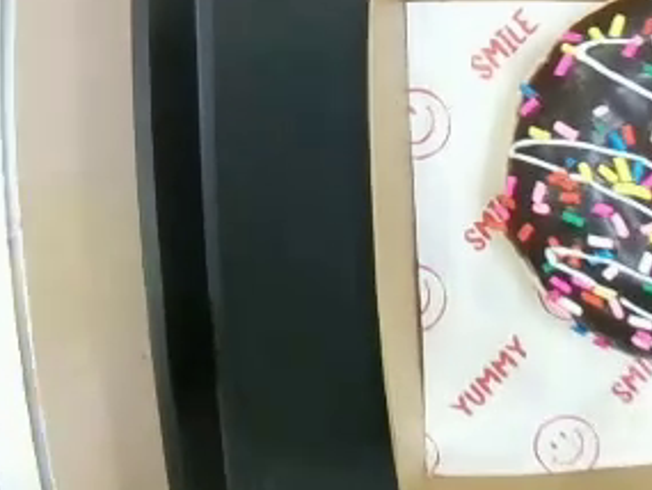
* **sensor-to-spot at pixel (323, 129) distance:** 20.0 cm
* **camera range to the spot at pixel (630, 136):** 16.9 cm
* **the spot at pixel (486, 307) z-depth:** 20.0 cm
